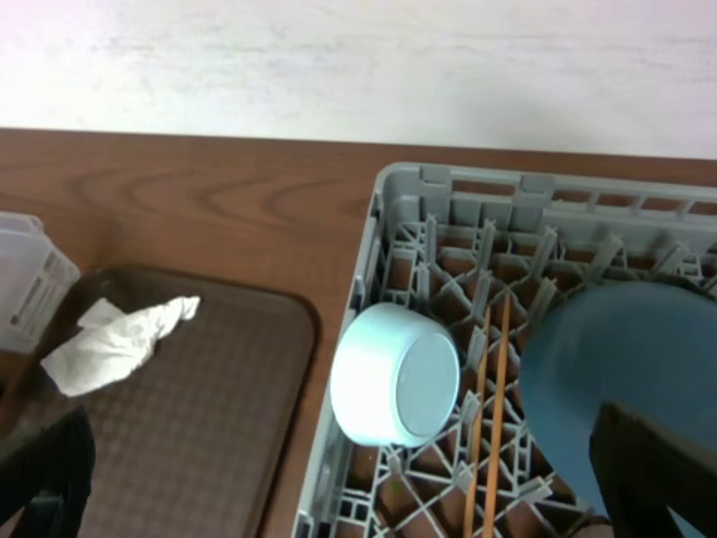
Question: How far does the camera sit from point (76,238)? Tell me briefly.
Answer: Looks like 61.2 centimetres.

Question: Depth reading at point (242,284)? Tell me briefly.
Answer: Roughly 55.0 centimetres from the viewpoint.

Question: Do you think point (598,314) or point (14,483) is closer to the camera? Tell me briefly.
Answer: Point (14,483) is closer.

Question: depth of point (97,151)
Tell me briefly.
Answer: About 68.8 centimetres from the camera.

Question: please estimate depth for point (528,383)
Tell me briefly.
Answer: 38.0 centimetres.

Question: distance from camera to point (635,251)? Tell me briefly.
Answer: It's roughly 49.6 centimetres from the lens.

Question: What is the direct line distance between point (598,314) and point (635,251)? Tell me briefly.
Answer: approx 15.6 centimetres

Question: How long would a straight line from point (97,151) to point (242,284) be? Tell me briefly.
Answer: Looks like 33.9 centimetres.

